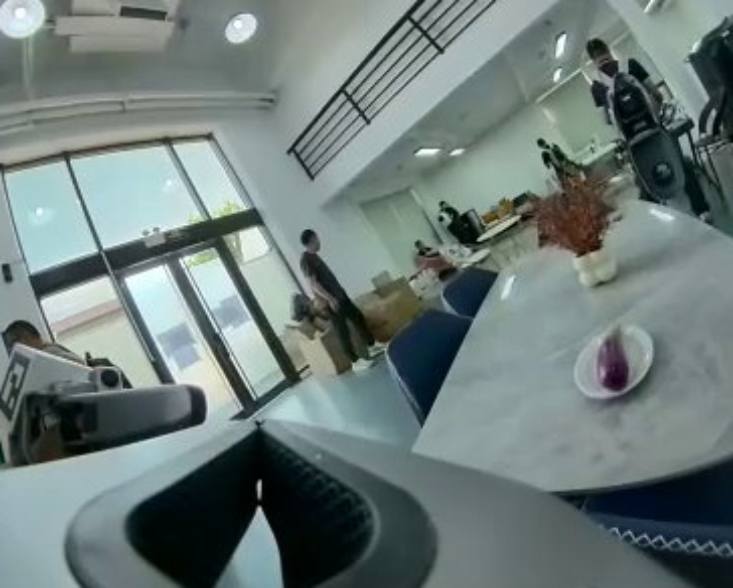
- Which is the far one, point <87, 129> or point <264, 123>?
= point <264, 123>
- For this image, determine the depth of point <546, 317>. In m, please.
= 0.76
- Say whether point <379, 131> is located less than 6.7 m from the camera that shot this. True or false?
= True
